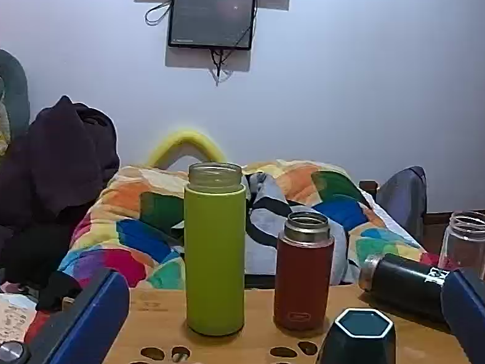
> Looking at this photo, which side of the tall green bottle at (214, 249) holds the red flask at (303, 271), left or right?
right
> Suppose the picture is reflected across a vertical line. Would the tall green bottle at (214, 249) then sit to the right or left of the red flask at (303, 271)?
right
